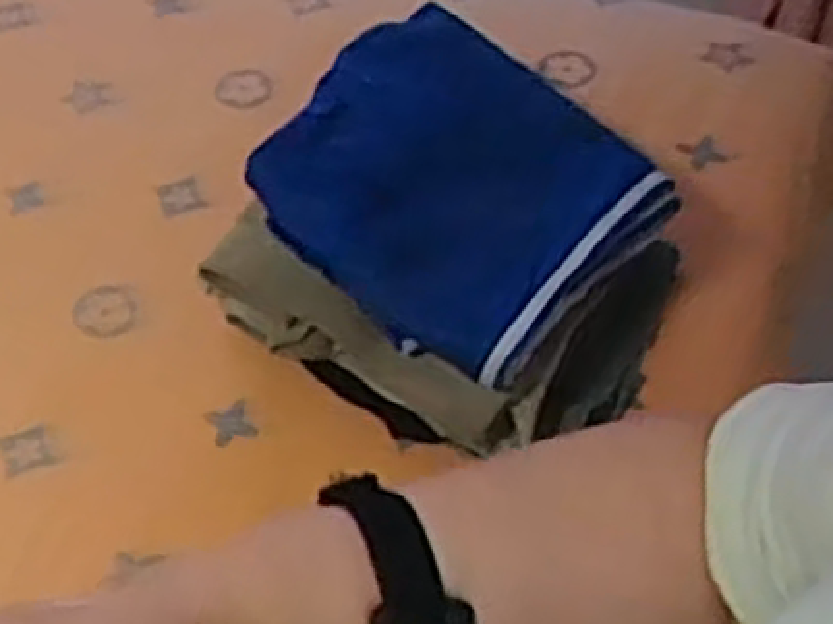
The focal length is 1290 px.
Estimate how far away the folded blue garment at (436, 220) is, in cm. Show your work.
Edges: (320, 77), (574, 306)
True size ≈ 26.8 cm
Size in pixels = √((574 - 320)² + (306 - 77)²) = 342 px
Distance = focal length · true size / size in pixels = 1290 · 26.8 / 342 = 101.1 cm
